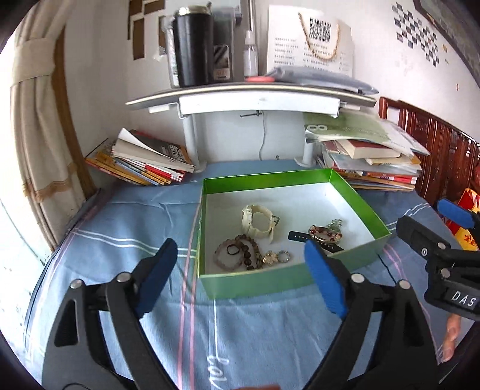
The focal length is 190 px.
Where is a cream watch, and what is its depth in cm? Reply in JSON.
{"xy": [249, 210], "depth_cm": 31.3}
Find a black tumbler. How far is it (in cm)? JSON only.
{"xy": [189, 54], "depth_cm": 24.0}
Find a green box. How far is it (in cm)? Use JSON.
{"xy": [244, 283], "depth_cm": 19.7}
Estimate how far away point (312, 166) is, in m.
0.541
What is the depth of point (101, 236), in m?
0.312
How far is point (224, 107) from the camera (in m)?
0.247
